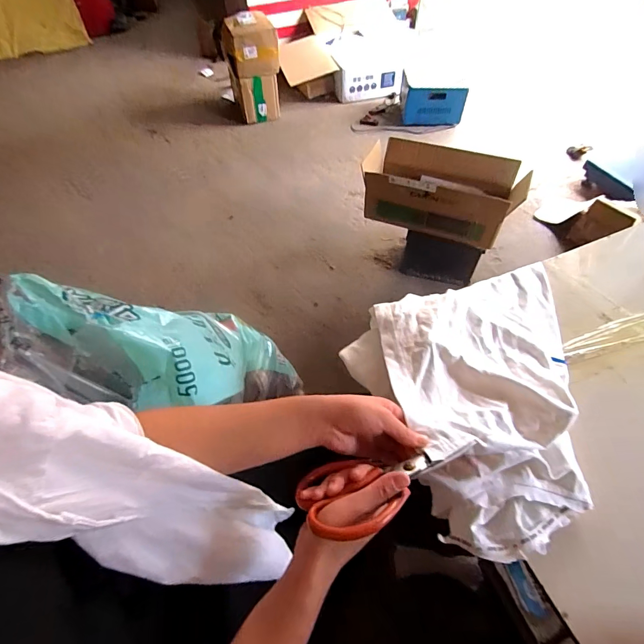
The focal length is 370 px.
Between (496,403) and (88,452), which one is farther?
(496,403)

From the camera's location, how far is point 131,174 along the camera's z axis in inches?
64.44

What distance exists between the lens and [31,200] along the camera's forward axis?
5.216ft

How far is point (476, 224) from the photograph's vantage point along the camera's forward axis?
0.973m

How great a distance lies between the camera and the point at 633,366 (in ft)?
1.743

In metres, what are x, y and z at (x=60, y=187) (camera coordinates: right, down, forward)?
(-1.137, -0.584, 1.608)

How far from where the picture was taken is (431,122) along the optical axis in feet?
5.551

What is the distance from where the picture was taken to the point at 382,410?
1.358 feet

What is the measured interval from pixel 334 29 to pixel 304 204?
1.137m

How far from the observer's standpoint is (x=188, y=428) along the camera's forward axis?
0.382 metres

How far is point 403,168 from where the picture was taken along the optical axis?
108.4 cm

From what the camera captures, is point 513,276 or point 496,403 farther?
point 513,276

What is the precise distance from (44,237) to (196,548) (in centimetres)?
159.5

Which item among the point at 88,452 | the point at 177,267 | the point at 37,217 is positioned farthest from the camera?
the point at 37,217

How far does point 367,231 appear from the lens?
1354mm

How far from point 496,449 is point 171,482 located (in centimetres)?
34.2

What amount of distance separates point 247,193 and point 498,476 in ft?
4.696

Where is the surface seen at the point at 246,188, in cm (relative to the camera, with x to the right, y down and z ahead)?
(-32.4, -56.9, 157.8)

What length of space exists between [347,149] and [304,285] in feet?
2.608

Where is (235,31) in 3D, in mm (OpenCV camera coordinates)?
(-365, -1223, 1561)

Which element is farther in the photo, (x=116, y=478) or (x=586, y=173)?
(x=586, y=173)

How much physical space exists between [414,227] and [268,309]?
0.509m

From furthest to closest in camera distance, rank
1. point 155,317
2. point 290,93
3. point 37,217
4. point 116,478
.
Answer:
point 290,93 → point 37,217 → point 155,317 → point 116,478
